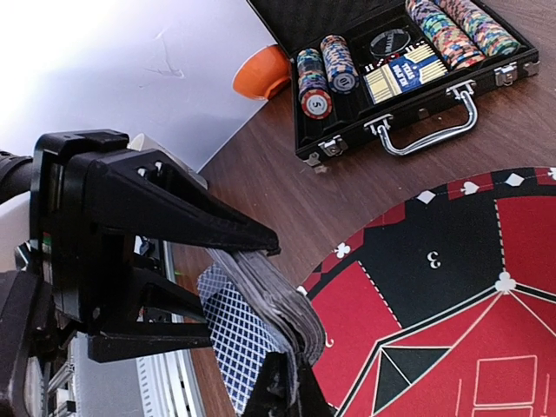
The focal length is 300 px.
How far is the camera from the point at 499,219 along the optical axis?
7.65 inches

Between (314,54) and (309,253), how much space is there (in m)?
0.291

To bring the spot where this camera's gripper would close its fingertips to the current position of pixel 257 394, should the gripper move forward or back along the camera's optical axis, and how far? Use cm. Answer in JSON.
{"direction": "back", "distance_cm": 2.6}

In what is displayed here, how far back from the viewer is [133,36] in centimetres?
39.8

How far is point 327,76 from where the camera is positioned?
1.158 ft

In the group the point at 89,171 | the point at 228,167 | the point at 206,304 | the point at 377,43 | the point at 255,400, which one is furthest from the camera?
the point at 228,167

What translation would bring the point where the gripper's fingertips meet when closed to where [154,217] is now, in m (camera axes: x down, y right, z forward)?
(-0.051, -0.046, 0.004)

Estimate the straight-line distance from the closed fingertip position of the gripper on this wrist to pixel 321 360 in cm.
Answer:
17.1

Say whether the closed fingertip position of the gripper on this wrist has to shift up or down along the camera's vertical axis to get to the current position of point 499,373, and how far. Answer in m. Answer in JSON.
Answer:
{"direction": "down", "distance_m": 0.064}

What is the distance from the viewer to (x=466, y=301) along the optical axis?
0.613ft

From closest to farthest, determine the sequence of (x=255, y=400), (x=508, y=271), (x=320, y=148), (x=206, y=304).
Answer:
(x=255, y=400) → (x=206, y=304) → (x=508, y=271) → (x=320, y=148)

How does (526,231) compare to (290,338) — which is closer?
(290,338)

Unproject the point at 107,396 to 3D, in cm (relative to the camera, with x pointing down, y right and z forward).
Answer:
(36.9, -33.8, 42.0)

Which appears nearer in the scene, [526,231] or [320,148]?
[526,231]

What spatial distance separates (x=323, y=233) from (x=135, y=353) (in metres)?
0.223

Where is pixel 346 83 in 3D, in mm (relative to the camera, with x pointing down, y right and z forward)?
(-156, 82, 349)

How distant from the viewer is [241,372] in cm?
10.0

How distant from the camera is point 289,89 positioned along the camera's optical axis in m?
0.466

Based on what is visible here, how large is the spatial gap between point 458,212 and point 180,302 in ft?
0.728

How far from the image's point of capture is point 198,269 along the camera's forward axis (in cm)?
40.6

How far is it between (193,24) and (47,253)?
1.525 ft

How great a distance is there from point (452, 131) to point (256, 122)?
1.047 feet

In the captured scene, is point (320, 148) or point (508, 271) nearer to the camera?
point (508, 271)

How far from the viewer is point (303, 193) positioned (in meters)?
0.345

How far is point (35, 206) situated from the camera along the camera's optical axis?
8.5cm

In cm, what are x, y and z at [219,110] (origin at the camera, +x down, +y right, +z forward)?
(-18.2, -12.0, 53.7)

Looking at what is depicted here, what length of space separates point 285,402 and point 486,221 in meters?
0.214
